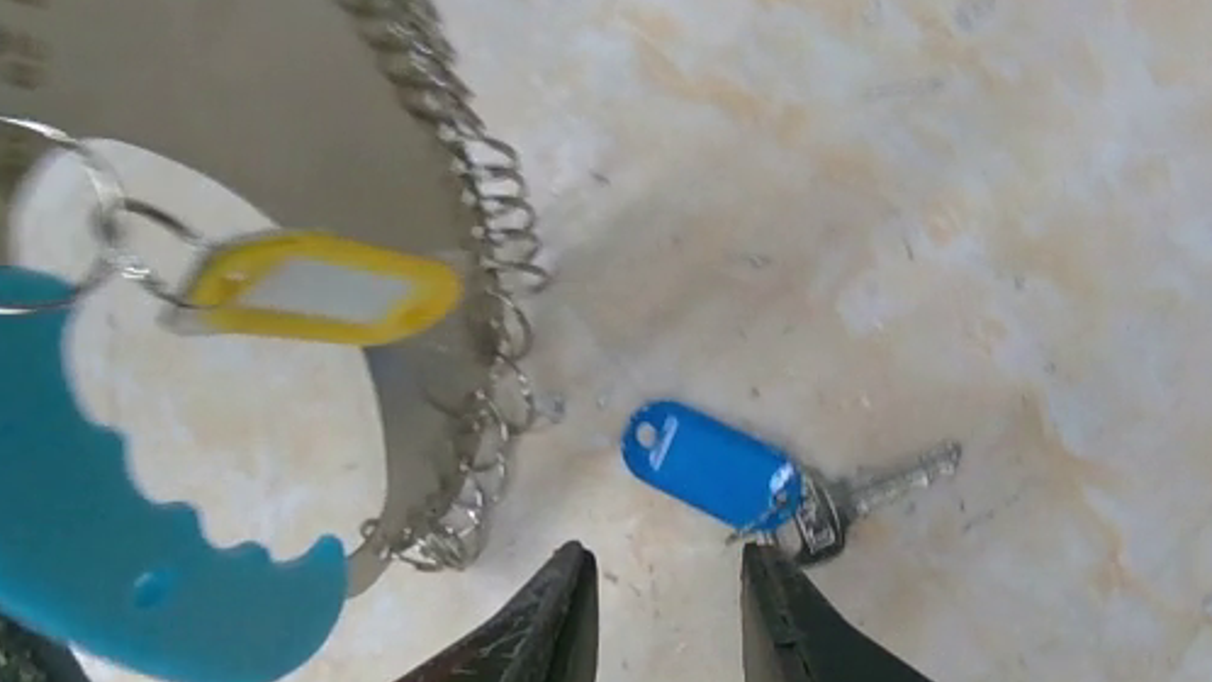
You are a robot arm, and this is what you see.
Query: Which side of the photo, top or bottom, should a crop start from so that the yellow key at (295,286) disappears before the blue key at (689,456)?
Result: top
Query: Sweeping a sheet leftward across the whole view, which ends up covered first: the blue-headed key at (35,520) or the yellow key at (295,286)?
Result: the yellow key
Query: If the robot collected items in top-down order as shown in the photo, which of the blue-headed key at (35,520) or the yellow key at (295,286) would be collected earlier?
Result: the yellow key
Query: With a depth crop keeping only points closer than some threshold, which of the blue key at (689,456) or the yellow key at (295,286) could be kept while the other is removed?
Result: the yellow key
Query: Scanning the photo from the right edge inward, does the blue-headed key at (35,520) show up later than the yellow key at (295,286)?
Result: yes
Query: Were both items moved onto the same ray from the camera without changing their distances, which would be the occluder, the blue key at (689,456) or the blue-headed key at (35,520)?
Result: the blue-headed key
